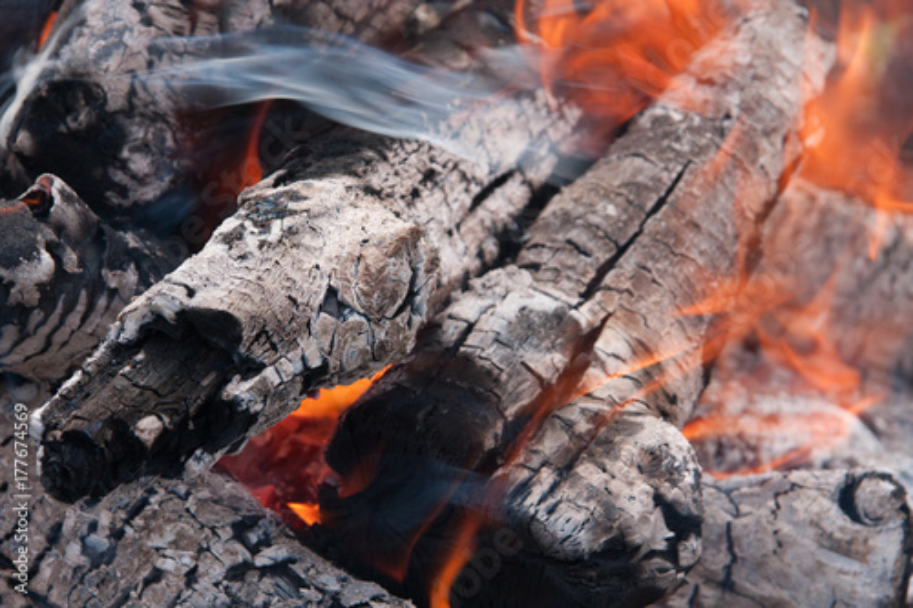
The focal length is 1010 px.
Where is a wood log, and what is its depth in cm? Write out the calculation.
Location: (294, 296)
Endpoints: (42, 471), (572, 114)
Span in pixels = √((572 − 42)² + (471 − 114)²) = 639 px
Physical span ≈ 28.0 cm
Depth = focal length × physical span / span in pixels = 1010 × 28.0 / 639 = 44.3 cm
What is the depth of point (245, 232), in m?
0.449
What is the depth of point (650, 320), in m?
0.557
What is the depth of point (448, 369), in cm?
49.6
